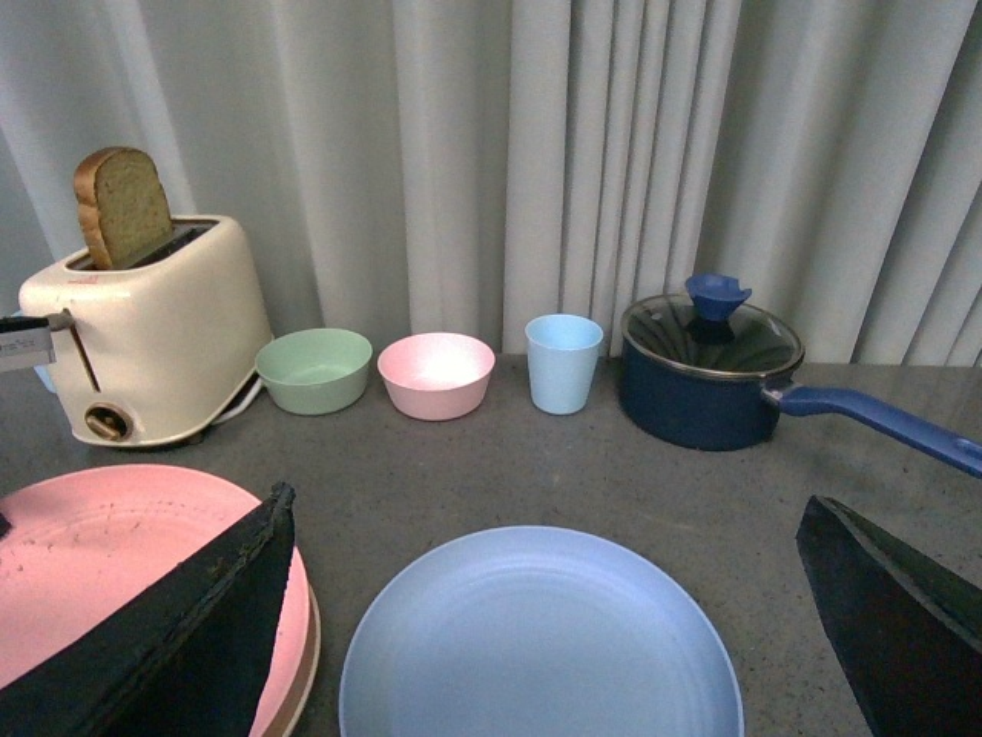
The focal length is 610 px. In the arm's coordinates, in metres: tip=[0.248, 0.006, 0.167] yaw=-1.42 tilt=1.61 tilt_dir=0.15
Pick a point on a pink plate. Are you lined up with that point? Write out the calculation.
Pink plate: pixel (97, 533)
Spot straight below the gripper: below the picture
Offset right in the picture ≈ -0.292 m
Offset up in the picture ≈ 0.247 m
Picture right, in the arm's axes = (cos(yaw), sin(yaw)) = (cos(-1.42), sin(-1.42)) = (0.150, -0.989)
Picture up, in the arm's axes = (-sin(yaw), cos(yaw)) = (0.989, 0.150)
Move = offset right × picture right + offset up × picture up = -0.292 × (0.150, -0.989) + 0.247 × (0.989, 0.150) = (0.200, 0.326) m
Target = tip + move = (0.248, 0.006) + (0.200, 0.326) = (0.448, 0.332) m
Length of the move = √(0.200² + 0.326²) = 0.382 m
Lined up (within 0.02 m)? 0.382 ≥ 0.02, so no
